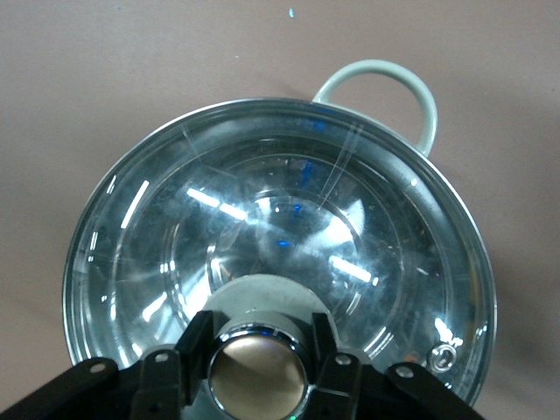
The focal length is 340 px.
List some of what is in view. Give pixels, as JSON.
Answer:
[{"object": "lid", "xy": [350, 236]}]

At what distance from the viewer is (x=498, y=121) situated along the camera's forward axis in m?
0.30

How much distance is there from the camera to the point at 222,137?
0.622ft

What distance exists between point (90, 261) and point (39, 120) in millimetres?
215

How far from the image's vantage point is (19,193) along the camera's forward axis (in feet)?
1.11

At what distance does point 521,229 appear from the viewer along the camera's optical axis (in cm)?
30.8

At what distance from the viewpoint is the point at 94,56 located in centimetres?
31.5

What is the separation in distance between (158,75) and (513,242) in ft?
1.19

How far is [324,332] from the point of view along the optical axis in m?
0.14

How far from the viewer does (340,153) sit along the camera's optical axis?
0.672 ft

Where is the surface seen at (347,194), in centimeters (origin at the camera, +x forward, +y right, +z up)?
(23.9, 4.6, 1.3)

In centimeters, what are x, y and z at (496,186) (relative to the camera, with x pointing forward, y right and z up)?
(30.5, 19.4, 2.4)

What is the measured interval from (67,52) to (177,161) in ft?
0.73

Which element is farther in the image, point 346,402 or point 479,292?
point 479,292

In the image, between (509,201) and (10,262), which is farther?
(10,262)

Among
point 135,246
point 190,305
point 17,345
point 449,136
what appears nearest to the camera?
point 135,246

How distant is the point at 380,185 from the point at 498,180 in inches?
6.44

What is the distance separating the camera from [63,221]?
33.8 cm
